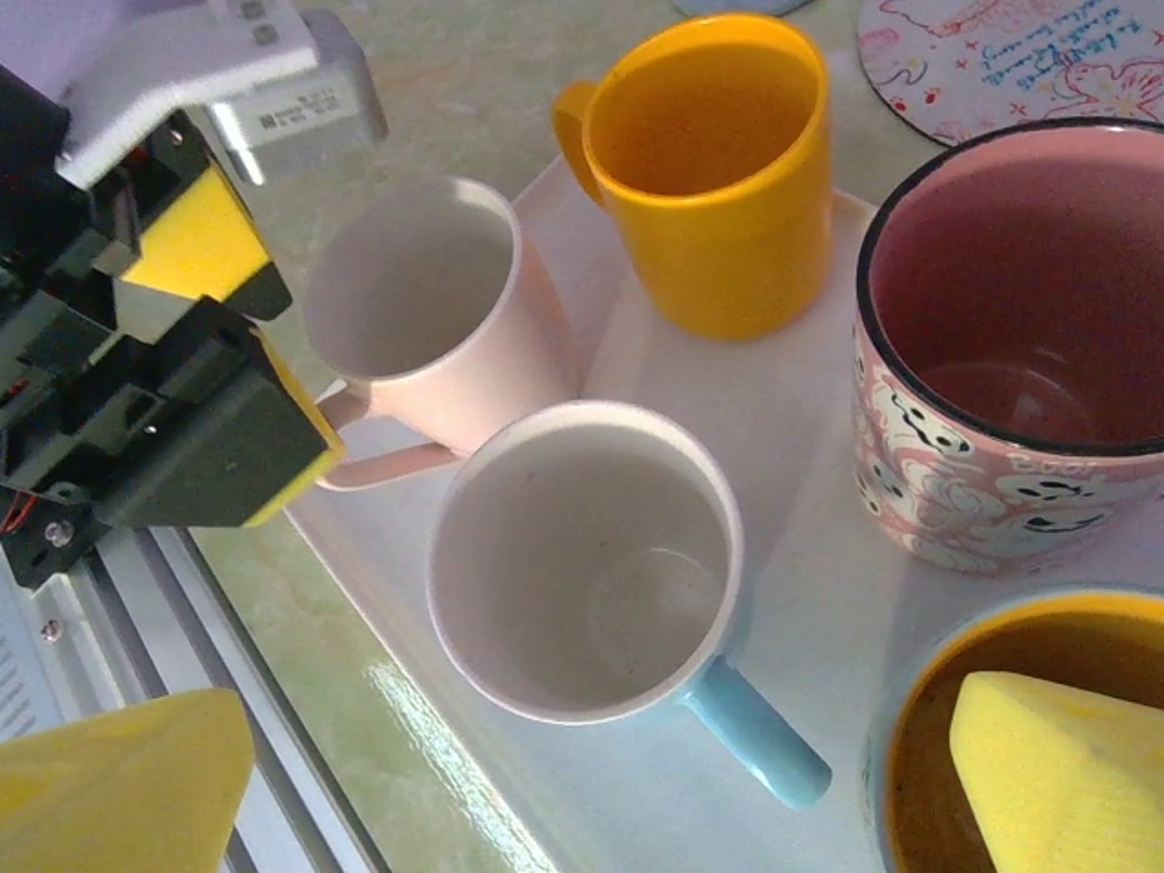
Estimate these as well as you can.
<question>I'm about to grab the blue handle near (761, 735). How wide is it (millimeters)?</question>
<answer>To grasp the blue handle near (761, 735), the gripper must open about 13 mm.</answer>
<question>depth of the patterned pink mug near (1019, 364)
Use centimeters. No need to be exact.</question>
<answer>Relative to the camera, the patterned pink mug near (1019, 364) sits at a depth of 25 cm.</answer>
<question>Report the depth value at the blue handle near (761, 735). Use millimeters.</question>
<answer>The camera is separated from the blue handle near (761, 735) by 157 mm.</answer>
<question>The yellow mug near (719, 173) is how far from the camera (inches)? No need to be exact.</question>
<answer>Along the camera's viewing axis, the yellow mug near (719, 173) is 12 in out.</answer>
